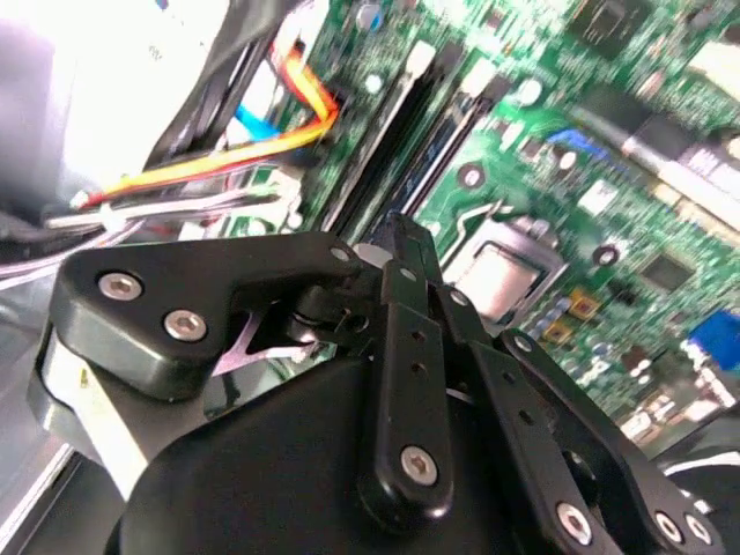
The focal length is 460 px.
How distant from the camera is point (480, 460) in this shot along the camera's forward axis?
0.081m

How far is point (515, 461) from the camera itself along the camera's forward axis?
0.076 meters

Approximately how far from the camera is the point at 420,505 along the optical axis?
0.198 feet

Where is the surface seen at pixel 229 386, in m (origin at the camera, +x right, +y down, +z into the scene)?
(-0.085, 0.069, 0.278)

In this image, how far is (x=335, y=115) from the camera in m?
0.157

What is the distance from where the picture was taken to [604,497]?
0.093 meters

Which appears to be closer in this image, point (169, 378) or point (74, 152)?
point (169, 378)

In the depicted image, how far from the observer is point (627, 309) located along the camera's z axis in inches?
8.84

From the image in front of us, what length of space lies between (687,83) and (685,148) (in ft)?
0.255

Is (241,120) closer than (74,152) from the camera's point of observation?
Yes

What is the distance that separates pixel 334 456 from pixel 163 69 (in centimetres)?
12.5

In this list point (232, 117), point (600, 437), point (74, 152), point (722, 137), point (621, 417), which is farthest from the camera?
point (621, 417)

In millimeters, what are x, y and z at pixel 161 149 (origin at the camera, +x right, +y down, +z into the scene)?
(-65, -39, 142)

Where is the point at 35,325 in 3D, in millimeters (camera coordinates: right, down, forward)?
(-126, 20, 171)

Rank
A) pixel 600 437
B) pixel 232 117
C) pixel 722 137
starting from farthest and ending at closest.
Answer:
pixel 722 137 → pixel 232 117 → pixel 600 437

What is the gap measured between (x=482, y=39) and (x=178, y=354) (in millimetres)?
154

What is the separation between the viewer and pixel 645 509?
8.3 centimetres

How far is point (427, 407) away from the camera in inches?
3.03

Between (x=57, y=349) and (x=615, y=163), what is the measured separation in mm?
198

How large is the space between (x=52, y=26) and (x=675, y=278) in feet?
0.964

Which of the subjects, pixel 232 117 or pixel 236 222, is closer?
pixel 232 117

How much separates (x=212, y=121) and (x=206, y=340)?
0.091 meters

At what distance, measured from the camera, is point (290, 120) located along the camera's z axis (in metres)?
0.183
